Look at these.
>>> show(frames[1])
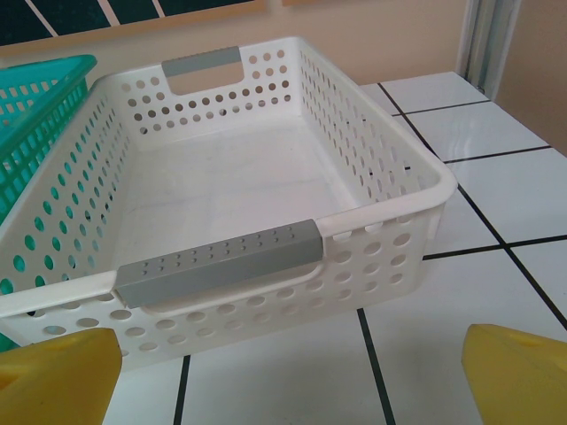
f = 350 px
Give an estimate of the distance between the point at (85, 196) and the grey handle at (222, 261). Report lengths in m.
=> About 0.17 m, straight-line.
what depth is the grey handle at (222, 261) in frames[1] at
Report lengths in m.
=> Approximately 0.13 m.
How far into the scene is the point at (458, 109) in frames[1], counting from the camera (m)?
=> I'd estimate 0.36 m.
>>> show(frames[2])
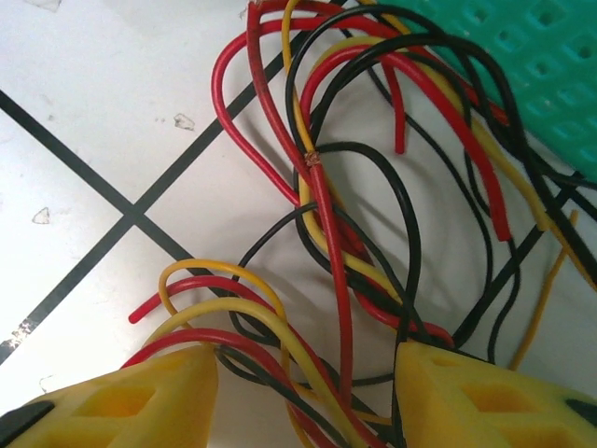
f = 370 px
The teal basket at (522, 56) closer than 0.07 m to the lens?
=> No
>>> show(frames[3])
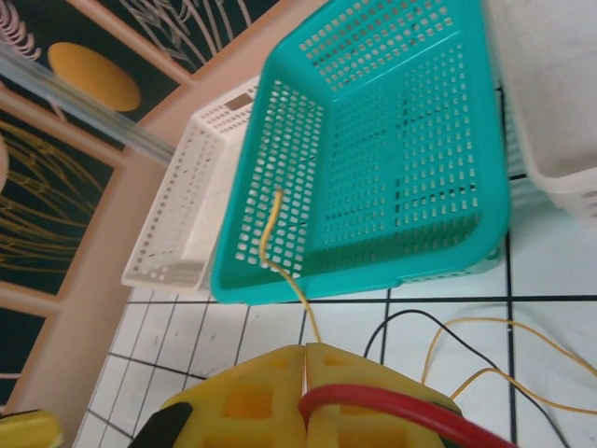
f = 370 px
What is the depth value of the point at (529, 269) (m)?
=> I'd estimate 0.26 m.
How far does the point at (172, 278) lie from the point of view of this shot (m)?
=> Approximately 0.63 m.
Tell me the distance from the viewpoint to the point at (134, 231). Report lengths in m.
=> The camera is 0.85 m from the point at (134, 231).
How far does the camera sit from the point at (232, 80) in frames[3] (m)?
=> It's 0.68 m away.
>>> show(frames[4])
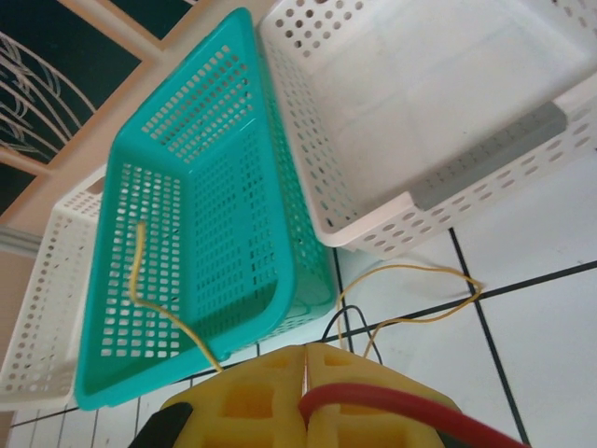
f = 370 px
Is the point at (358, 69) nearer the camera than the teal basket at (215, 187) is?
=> Yes
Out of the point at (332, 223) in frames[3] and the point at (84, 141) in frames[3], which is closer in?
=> The point at (332, 223) in frames[3] is closest.
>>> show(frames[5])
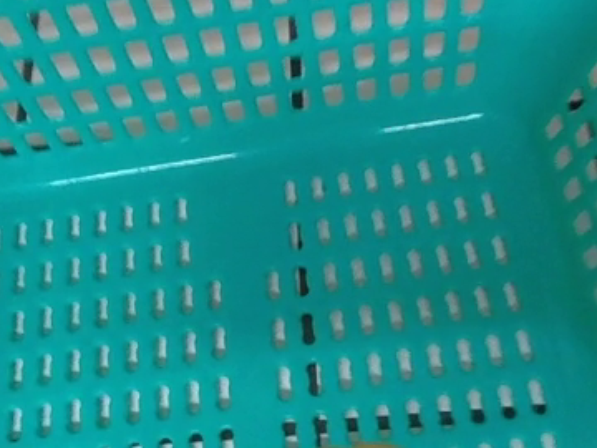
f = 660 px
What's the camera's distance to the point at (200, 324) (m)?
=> The depth is 0.20 m.
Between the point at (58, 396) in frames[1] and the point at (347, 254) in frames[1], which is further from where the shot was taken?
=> It's the point at (347, 254) in frames[1].
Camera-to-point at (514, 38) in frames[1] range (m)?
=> About 0.40 m from the camera.
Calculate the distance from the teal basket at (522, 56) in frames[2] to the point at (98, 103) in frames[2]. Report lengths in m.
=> My estimate is 0.12 m.
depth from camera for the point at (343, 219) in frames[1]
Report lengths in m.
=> The point at (343, 219) in frames[1] sits about 0.14 m away.
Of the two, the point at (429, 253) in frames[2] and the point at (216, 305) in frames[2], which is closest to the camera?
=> The nearer one is the point at (216, 305) in frames[2].
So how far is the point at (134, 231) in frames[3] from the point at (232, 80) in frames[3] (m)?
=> Around 0.42 m, point to point.
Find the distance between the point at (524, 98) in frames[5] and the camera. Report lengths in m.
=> 0.20 m.
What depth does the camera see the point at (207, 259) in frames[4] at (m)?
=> Estimated at 0.44 m.
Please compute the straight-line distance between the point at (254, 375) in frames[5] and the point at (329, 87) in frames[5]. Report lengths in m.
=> 0.09 m
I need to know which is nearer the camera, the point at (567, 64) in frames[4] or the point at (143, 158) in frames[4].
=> The point at (567, 64) in frames[4] sits closer.
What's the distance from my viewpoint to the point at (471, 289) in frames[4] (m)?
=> 0.25 m.
